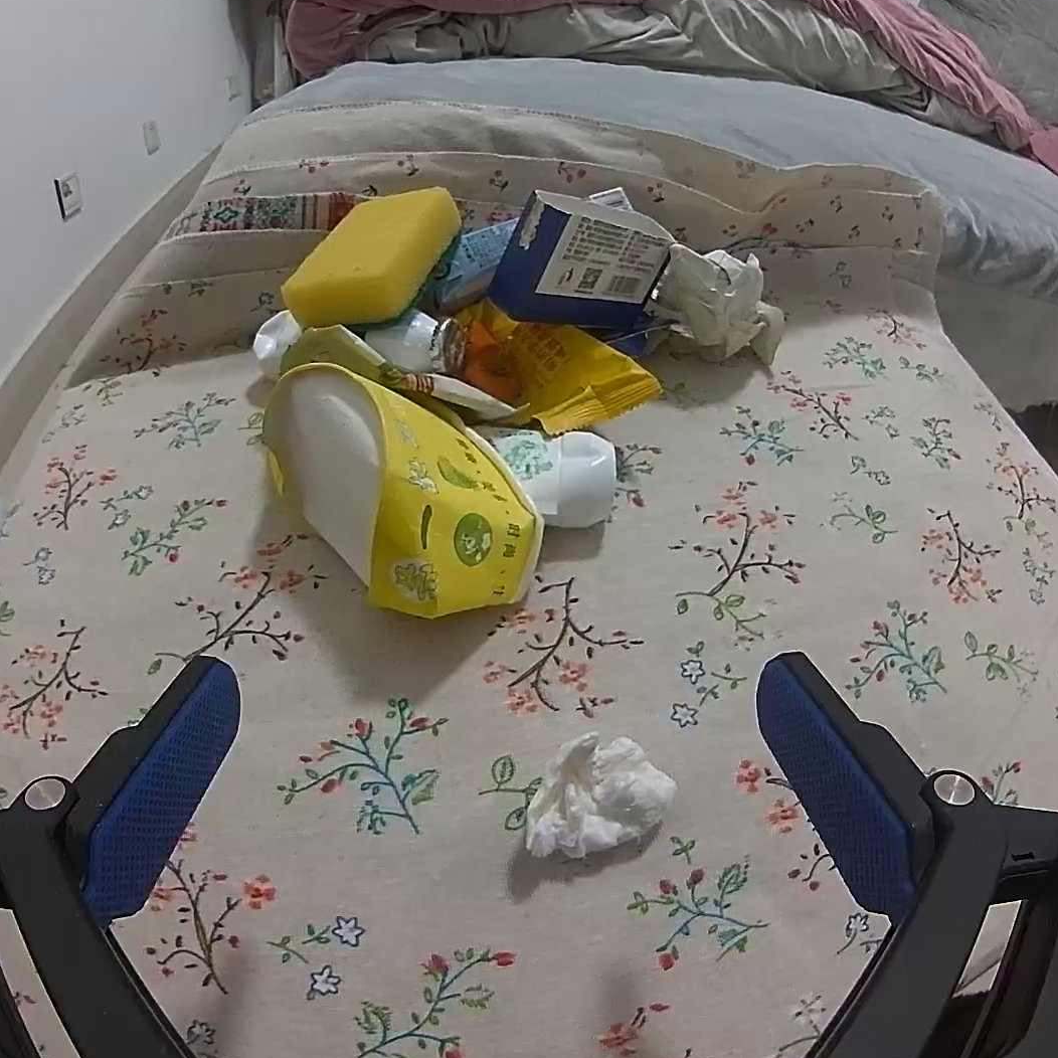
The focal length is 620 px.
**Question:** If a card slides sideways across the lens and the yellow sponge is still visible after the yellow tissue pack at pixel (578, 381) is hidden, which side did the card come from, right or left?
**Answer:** right

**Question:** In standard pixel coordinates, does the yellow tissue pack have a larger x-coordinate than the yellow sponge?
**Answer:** yes

